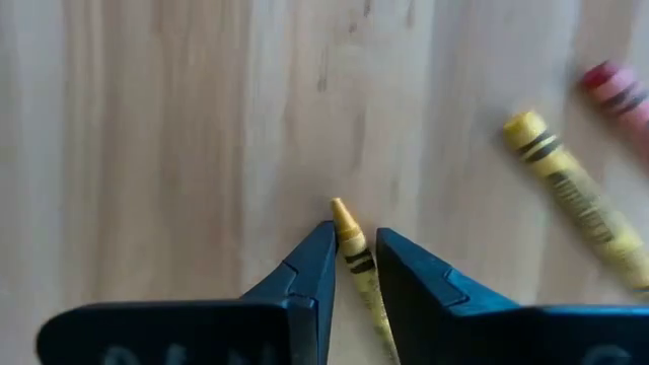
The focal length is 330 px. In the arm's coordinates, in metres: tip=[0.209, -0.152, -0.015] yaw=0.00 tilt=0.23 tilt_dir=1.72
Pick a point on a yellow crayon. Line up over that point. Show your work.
Yellow crayon: pixel (350, 238)
Where the gripper would land: (362, 239)
Offset right in the image: about -0.004 m
Offset up in the image: about 0.002 m
Image right, in the arm's axes = (cos(yaw), sin(yaw)) = (cos(0.00), sin(0.00)) = (1.000, 0.000)
Image up, in the arm's axes = (-sin(yaw), cos(yaw)) = (0.000, 1.000)
Move = offset right * image right + offset up * image up = -0.004 * (1.000, 0.000) + 0.002 * (0.000, 1.000) = (-0.004, 0.002) m
Goal = tip + move = (0.209, -0.152) + (-0.004, 0.002) = (0.205, -0.150) m
Distance to move = sqrt((-0.004)^2 + 0.002^2) = 0.004 m
Lined up to begin with (within 0.02 m)? 0.004 < 0.02, so yes
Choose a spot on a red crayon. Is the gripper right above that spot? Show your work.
Red crayon: pixel (614, 86)
Where the gripper would land: (362, 239)
Offset right in the image: about 0.074 m
Offset up in the image: about 0.049 m
Image right, in the arm's axes = (cos(yaw), sin(yaw)) = (cos(0.00), sin(0.00)) = (1.000, 0.000)
Image up, in the arm's axes = (-sin(yaw), cos(yaw)) = (0.000, 1.000)
Move = offset right * image right + offset up * image up = 0.074 * (1.000, 0.000) + 0.049 * (0.000, 1.000) = (0.074, 0.049) m
Goal = tip + move = (0.209, -0.152) + (0.074, 0.049) = (0.283, -0.103) m
Distance to move = sqrt(0.074^2 + 0.049^2) = 0.089 m
Lined up (within 0.02 m)? 0.089 >= 0.02, so no
